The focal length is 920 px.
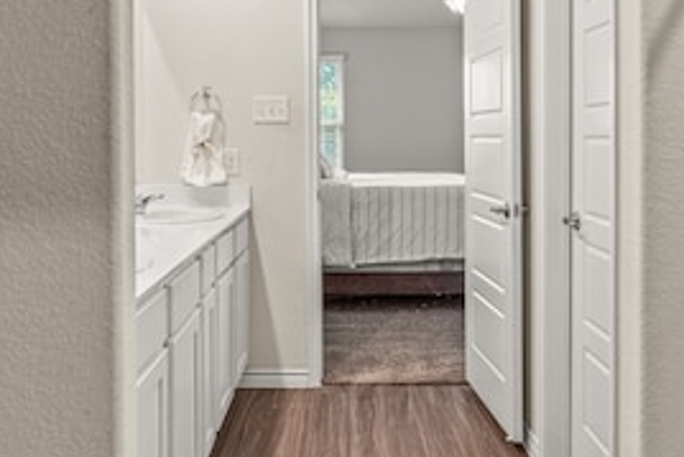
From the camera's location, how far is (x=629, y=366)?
2.30 meters

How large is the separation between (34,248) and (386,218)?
191 inches

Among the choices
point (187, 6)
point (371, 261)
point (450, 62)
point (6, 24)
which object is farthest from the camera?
point (450, 62)

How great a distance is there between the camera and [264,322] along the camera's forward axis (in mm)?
4373

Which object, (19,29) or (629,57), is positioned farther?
(629,57)

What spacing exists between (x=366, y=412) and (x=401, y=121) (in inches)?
230

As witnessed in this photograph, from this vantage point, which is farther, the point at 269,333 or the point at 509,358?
the point at 269,333

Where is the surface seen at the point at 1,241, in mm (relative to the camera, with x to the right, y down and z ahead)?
(-540, 18, 1464)

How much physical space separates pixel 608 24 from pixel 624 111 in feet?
1.70

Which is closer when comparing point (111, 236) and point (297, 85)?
point (111, 236)

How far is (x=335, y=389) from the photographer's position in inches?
170

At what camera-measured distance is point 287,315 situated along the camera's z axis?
4.37 m

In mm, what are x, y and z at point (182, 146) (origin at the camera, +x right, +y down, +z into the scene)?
(-753, -391, 4328)

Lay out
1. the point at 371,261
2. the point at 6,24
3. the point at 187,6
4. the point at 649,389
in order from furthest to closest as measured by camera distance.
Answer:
the point at 371,261 > the point at 187,6 > the point at 649,389 > the point at 6,24

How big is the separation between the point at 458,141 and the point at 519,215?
609cm

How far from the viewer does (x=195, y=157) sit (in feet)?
13.8

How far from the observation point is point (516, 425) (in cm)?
358

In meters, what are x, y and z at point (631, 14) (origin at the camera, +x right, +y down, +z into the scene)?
(0.71, -0.52, 2.22)

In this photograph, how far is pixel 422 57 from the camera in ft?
30.9

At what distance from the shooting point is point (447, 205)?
20.6 feet

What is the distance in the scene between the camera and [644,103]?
2.15 m

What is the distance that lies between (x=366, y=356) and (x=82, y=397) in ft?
11.3

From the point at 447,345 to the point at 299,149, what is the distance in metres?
1.45
